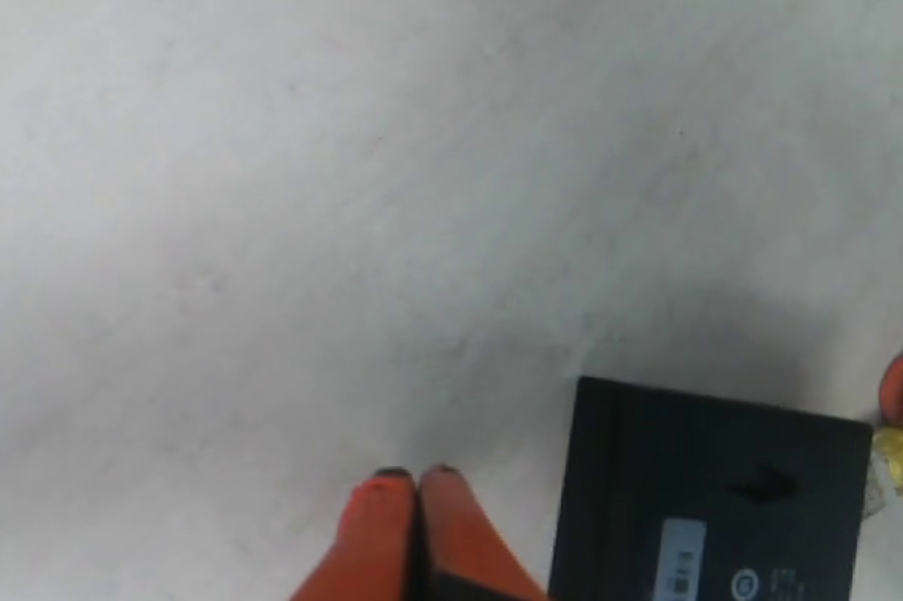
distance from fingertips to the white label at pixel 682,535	1.8 inches.
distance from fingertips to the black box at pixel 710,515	2.0 inches.
